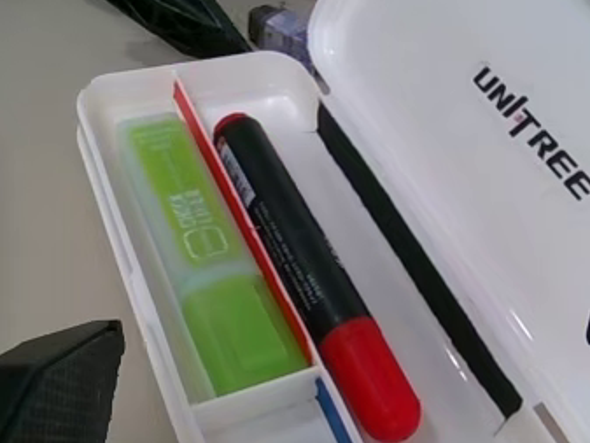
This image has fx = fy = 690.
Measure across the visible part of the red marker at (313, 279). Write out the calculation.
True size ~ 1.7 cm
Edge pixels: (290, 292), (340, 264)
Size in the image = sqrt((340 - 290)**2 + (292 - 264)**2) = 57 px
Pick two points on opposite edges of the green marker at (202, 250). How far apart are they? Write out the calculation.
True size ~ 2.4 cm
Edge pixels: (164, 267), (238, 235)
Size in the image = sqrt((238 - 164)**2 + (267 - 235)**2) = 81 px
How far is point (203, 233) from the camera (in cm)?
20.5
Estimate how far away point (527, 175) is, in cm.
19.0
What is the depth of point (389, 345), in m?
0.207
